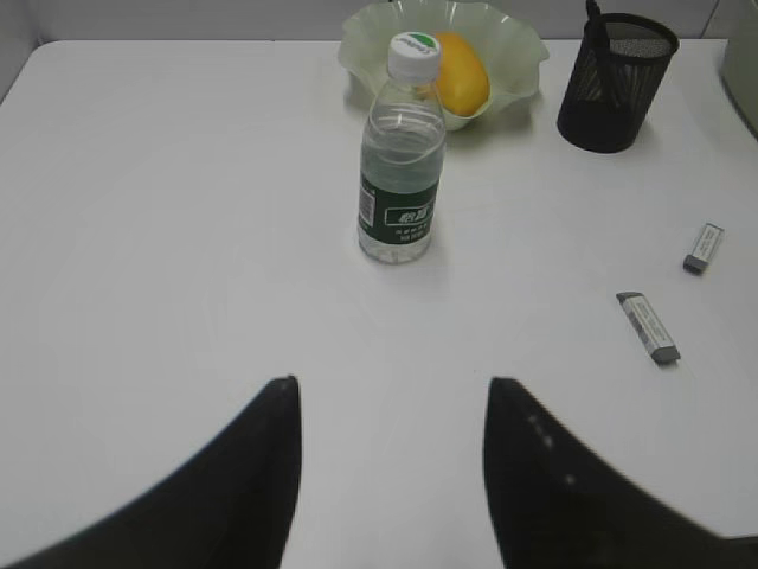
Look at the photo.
(1) When a scanner sweeps this picture from top to bottom, does it reach the bottle at pixel (404,133) earlier than the eraser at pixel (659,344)? Answer in JSON.
Solution: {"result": "yes"}
(2) Packing a shelf left to right in the order shown in the photo, does the bottle at pixel (404,133) go in before or after the eraser? Answer in JSON.
Solution: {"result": "before"}
(3) If this photo were printed on thin paper and viewed through the back against a light, would the eraser appear to the left or right of the bottle at pixel (404,133)? Answer in JSON.
Solution: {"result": "left"}
(4) Scanning the photo from top to bottom, do you reach the bottle at pixel (404,133) before the eraser? Answer in JSON.
Solution: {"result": "yes"}
